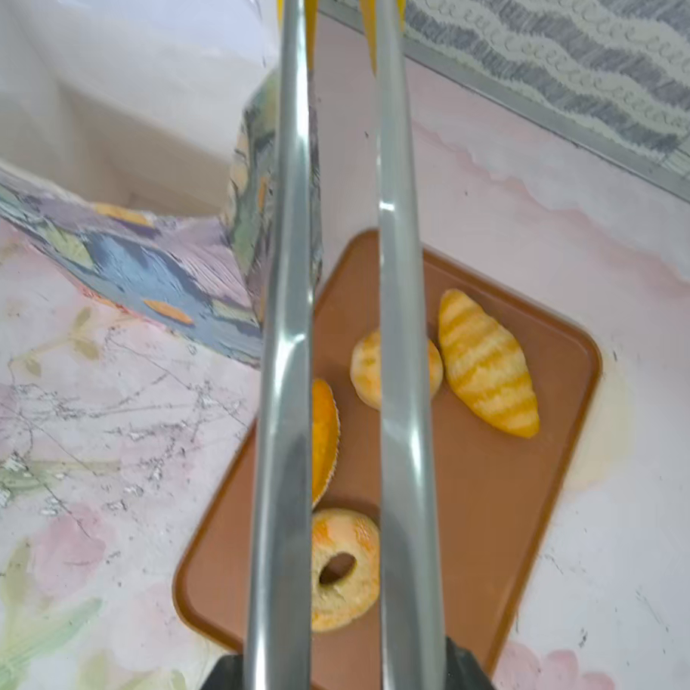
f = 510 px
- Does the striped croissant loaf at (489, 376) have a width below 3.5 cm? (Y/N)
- N
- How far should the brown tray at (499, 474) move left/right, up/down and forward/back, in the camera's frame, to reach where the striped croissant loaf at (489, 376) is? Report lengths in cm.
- Left by 1.7 cm; up by 8.2 cm; back by 2.5 cm
